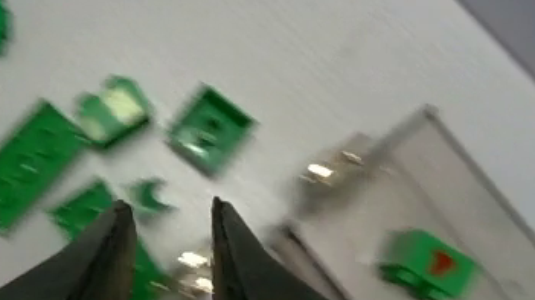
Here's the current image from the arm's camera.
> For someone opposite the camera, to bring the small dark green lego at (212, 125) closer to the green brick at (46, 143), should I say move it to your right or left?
Right.
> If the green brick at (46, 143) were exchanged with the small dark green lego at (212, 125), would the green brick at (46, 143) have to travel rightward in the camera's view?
Yes.
